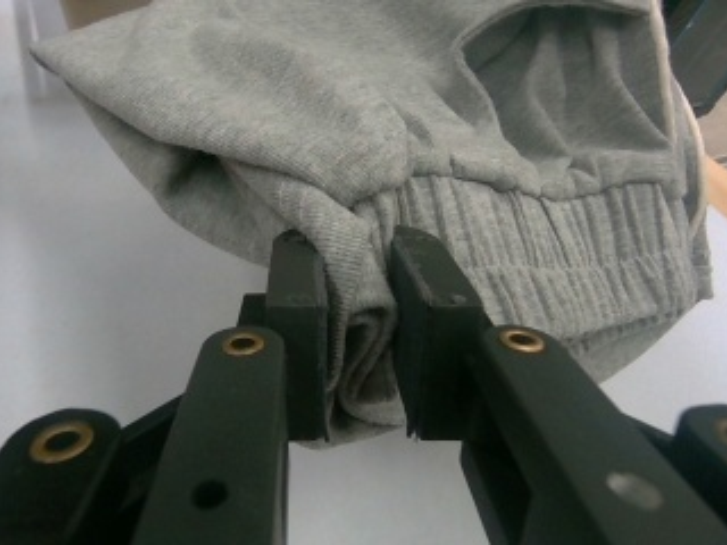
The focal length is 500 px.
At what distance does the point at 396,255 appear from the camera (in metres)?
0.099

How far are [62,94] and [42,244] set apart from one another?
13.5 cm

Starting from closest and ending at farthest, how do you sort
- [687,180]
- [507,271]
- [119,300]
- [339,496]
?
1. [507,271]
2. [687,180]
3. [339,496]
4. [119,300]

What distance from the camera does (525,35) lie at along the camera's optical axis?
0.176 m

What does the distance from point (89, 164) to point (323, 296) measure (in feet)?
0.862

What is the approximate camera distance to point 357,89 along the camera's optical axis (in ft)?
0.379

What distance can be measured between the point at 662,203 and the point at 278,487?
0.459 ft

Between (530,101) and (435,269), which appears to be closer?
(435,269)

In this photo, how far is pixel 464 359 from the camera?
0.081 metres

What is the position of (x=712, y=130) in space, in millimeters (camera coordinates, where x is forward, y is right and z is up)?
(2053, 1354, 556)

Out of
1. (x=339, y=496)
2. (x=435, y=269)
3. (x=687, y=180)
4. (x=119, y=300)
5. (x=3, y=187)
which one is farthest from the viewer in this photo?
(x=3, y=187)

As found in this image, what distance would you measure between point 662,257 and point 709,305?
0.726ft

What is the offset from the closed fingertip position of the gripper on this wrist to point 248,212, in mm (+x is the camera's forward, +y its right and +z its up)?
(14, -28, 22)

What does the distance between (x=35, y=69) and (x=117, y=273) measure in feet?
0.654

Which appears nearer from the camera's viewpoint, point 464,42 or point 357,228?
point 357,228

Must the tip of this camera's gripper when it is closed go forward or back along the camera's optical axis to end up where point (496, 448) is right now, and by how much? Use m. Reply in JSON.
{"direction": "back", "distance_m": 0.040}

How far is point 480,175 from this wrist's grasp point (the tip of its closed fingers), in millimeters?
46

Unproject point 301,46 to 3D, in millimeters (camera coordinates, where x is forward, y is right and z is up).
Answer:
(127, -16, 59)

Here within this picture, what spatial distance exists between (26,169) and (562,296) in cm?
29.1

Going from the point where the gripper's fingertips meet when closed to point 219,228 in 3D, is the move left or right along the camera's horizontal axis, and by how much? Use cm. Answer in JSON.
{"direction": "left", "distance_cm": 3.7}

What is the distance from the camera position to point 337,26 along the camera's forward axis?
169 mm

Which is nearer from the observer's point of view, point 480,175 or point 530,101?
point 480,175

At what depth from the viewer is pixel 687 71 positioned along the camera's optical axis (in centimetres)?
164.0

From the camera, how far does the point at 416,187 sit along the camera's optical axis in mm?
119

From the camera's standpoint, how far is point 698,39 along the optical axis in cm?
153.1

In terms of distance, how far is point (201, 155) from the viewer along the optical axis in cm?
13.5

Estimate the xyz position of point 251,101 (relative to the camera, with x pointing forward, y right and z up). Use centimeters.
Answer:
(11.9, -2.8, 4.2)
